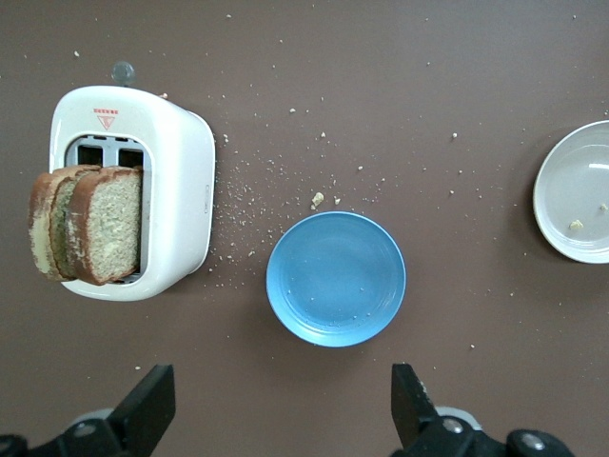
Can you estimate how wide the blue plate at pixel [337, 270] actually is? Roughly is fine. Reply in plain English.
The blue plate at pixel [337, 270] measures 20 cm across.
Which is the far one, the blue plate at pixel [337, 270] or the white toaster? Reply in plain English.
Of the blue plate at pixel [337, 270] and the white toaster, the camera is farther from the blue plate.
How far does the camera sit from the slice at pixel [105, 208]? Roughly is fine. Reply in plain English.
Measured from the camera, the slice at pixel [105, 208] is 33 cm away.
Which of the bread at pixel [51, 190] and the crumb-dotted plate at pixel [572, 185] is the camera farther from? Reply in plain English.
Of the bread at pixel [51, 190] and the crumb-dotted plate at pixel [572, 185], the one sitting further away is the crumb-dotted plate.
